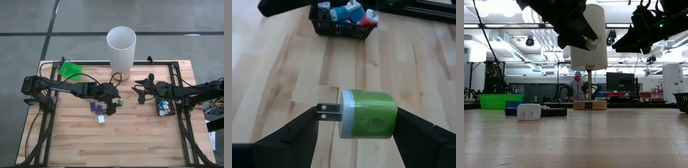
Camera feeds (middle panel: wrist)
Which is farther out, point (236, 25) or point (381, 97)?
Point (236, 25)
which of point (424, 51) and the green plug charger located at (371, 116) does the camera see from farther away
Point (424, 51)
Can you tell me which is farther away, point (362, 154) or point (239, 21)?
Point (239, 21)
